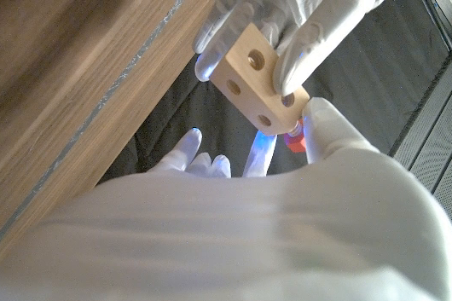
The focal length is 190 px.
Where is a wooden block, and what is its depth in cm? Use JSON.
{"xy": [241, 77], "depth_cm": 11.5}
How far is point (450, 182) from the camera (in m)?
1.328
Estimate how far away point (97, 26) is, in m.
0.188
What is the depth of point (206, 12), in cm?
42.2
